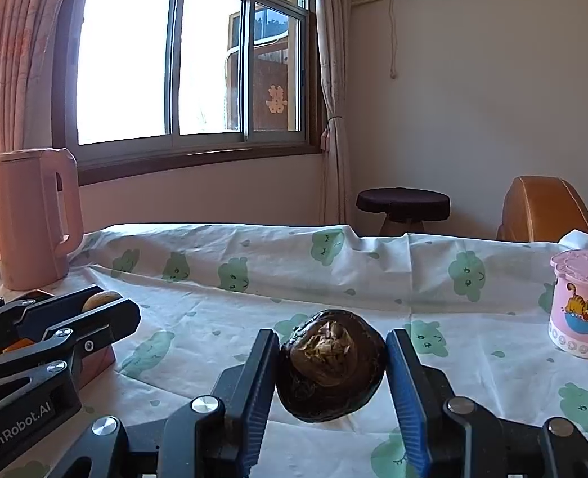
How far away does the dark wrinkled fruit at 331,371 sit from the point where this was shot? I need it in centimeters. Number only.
10.0
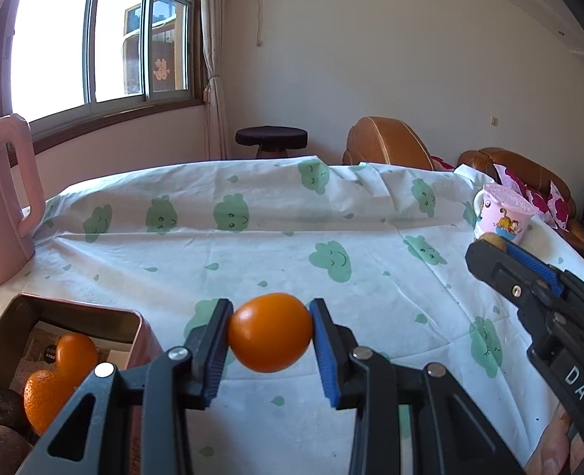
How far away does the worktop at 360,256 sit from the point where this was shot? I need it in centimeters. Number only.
27.1
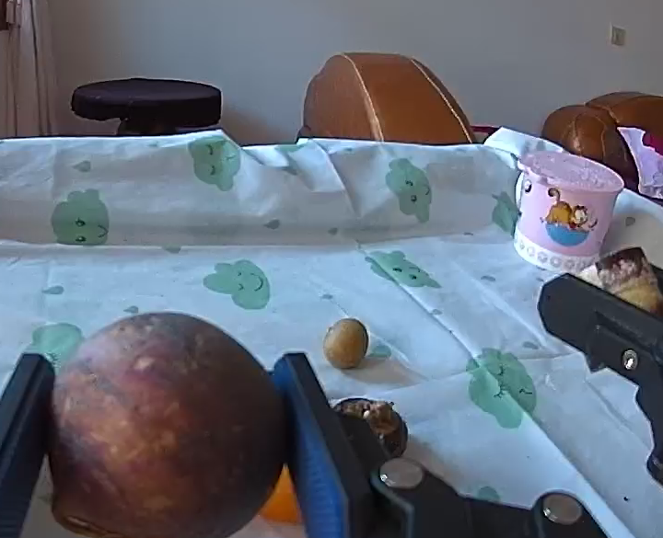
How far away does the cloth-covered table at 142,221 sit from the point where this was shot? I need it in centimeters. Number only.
40.5
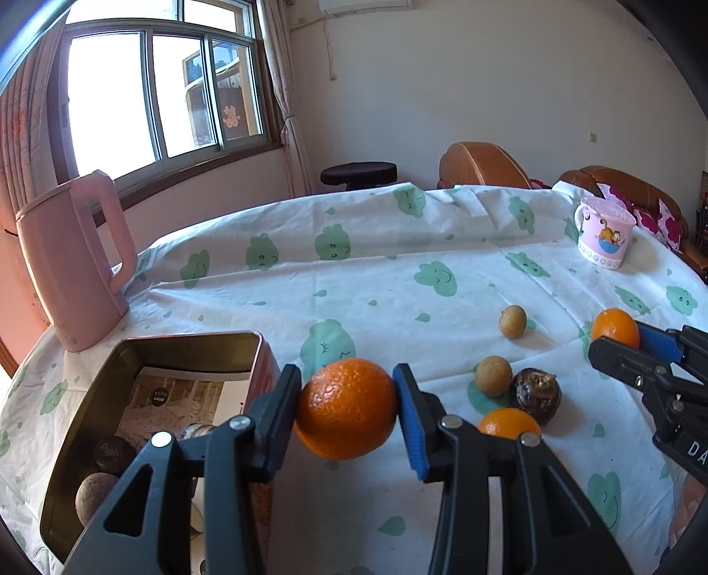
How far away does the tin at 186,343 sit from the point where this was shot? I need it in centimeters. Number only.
17.3
